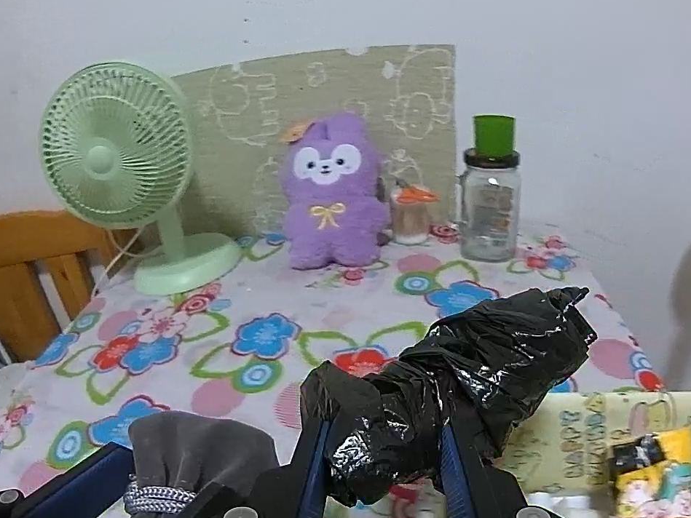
> If this photo were cropped to just its right half, would most of the black plastic bag seen at (491, 359) survive the crop?
yes
> Hit the black plastic bag seen at (491, 359) from its right side, as seen in the image: would it move toward the picture's middle?
yes
